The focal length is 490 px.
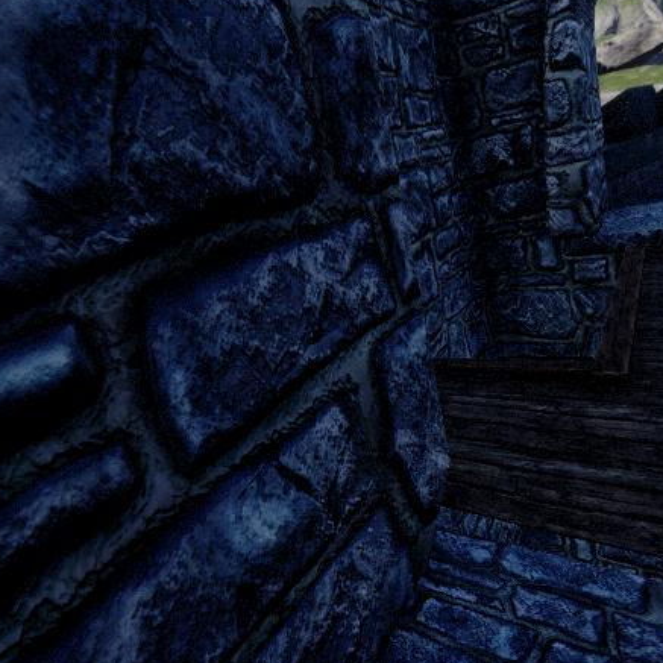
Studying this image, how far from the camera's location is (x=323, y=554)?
142 centimetres

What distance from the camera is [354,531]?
5.11 ft

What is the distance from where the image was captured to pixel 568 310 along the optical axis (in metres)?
7.44

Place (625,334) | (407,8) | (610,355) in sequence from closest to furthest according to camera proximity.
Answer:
(610,355) → (625,334) → (407,8)

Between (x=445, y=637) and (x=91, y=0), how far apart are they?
2.03 meters

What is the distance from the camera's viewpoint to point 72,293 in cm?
80

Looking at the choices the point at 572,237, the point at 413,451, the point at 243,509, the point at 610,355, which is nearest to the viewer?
the point at 243,509

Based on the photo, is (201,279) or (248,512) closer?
(201,279)

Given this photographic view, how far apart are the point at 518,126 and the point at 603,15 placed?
95.4m

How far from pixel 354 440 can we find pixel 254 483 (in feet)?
1.51

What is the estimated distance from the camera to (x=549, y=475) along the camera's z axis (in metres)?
2.38

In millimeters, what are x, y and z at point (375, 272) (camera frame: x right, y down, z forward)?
(146, -211, 1692)

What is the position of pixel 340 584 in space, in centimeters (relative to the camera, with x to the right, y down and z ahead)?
(2, 74, 149)

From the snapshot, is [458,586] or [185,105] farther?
[458,586]

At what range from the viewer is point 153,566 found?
948mm

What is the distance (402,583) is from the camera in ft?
6.04

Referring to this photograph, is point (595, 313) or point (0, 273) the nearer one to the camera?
point (0, 273)

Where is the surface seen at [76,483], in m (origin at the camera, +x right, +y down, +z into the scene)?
(-0.44, 0.26, 0.81)

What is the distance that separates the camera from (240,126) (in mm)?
1139

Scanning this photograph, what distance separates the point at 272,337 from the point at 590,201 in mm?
6669

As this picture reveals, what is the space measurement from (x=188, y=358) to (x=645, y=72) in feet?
278

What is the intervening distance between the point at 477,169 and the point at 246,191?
22.4 ft

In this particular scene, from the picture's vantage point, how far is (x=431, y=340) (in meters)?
6.21
